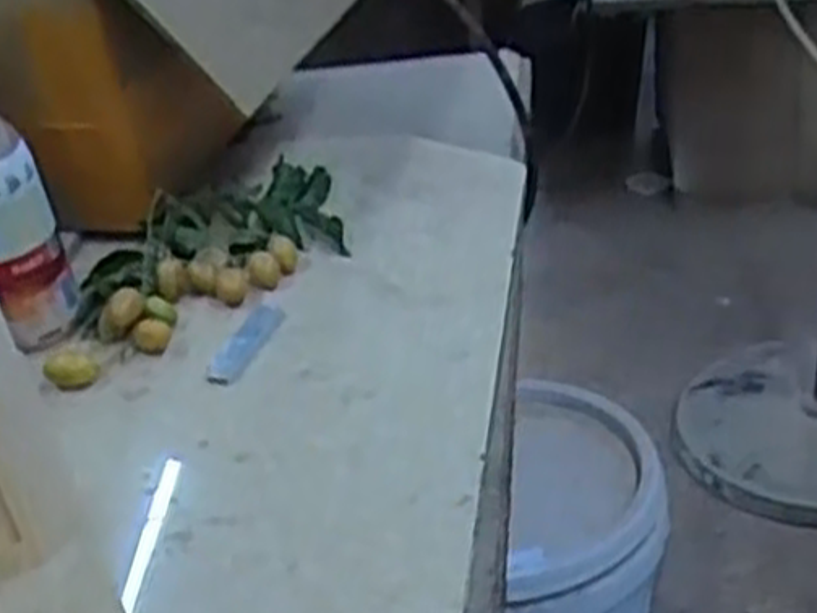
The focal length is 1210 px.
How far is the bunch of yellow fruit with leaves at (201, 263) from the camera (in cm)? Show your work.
Opposite edges: (43, 373), (338, 216)
Actual size ≈ 22.0 cm
Apparent size = √((338 - 43)² + (373 - 216)²) = 334 px
Distance = focal length · actual size / apparent size = 1210 · 22.0 / 334 = 79.7 cm
